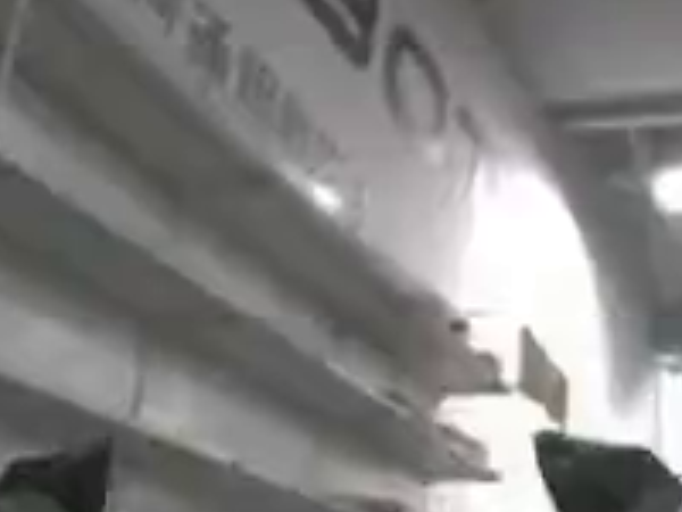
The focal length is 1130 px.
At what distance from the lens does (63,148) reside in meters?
2.352

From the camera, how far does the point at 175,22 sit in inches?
110.57

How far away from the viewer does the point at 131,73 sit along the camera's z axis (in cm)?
218.1

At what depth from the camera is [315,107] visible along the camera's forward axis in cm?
351.6

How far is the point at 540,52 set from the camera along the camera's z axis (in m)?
5.441
